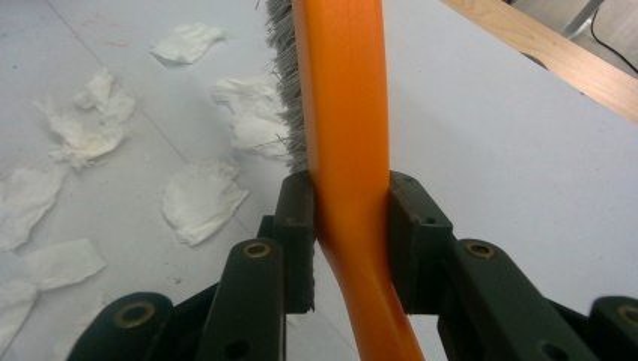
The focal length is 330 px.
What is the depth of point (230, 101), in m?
0.244
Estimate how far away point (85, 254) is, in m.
0.184
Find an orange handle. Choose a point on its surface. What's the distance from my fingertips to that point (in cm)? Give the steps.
Where the fingertips would meet: pixel (344, 199), depth ≈ 11.2 cm
Orange handle: pixel (337, 26), depth ≈ 8.1 cm
Forward = object depth - fingertip depth = 8.1 - 11.2 = -3.1 cm
Right of the fingertips ≈ -0.4 cm
Down from the fingertips ≈ -4.5 cm
Total distance = √(forward² + right² + down²) = √((-3.1)² + (-0.4)² + (-4.5)²) = 5.5 cm
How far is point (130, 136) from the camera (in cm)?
22.5
